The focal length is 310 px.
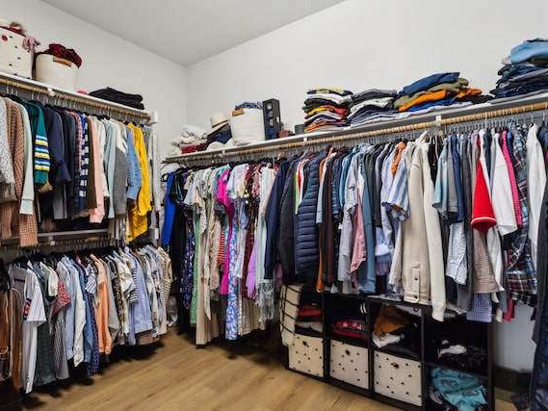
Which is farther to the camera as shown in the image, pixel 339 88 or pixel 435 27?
pixel 339 88

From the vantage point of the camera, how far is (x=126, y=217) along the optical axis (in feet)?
7.86

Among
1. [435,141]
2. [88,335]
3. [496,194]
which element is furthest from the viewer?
[88,335]

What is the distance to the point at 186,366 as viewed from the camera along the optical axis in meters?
2.37

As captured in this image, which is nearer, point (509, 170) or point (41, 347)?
point (509, 170)

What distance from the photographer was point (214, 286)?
245 centimetres

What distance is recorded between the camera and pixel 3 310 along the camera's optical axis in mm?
1894

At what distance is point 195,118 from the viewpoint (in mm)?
3646

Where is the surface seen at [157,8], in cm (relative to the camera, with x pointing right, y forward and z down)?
(-96, 258, -162)

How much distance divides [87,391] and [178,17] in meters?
2.96

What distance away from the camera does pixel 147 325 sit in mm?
2418

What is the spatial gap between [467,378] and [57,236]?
2.90m

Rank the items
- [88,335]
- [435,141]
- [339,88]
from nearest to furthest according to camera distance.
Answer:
[435,141]
[88,335]
[339,88]

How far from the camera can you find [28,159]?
182 centimetres

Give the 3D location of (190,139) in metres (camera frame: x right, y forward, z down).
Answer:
(-0.85, 3.17, -0.67)

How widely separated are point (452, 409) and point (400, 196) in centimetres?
123

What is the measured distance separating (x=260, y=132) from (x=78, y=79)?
1.68m

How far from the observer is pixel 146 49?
3296mm

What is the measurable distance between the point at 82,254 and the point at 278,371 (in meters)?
1.72

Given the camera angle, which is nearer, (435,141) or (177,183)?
(435,141)

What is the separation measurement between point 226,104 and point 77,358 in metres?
2.56

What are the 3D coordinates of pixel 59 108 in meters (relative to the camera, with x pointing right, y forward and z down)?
(-1.47, 2.14, -0.67)

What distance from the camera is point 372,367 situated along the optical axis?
196 centimetres
